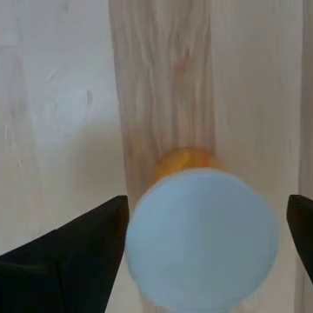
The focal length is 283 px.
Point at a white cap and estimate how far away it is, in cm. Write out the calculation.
Pixel: (203, 239)
Edge pixels: (143, 195), (255, 290)
Size in pixels = √((255 - 143)² + (290 - 195)²) = 147 px
Actual size ≈ 4.5 cm
Distance = focal length · actual size / size in pixels = 283 · 4.5 / 147 = 8.7 cm
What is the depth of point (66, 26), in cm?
12.9
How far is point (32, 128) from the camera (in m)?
0.138
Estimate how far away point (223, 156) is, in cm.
14.6
